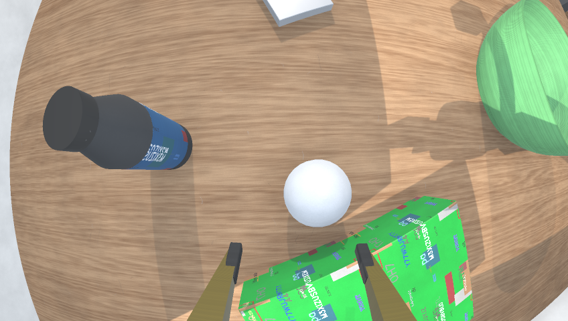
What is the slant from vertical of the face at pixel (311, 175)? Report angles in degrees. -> 51
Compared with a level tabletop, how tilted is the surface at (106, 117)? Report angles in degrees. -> 71
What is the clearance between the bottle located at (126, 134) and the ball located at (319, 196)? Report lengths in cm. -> 9.2
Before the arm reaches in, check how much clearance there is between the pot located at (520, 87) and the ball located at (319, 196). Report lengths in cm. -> 21.1
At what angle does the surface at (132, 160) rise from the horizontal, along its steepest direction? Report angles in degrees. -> 89
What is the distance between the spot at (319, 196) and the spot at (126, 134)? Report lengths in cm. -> 13.3
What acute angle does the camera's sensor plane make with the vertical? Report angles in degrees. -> 86
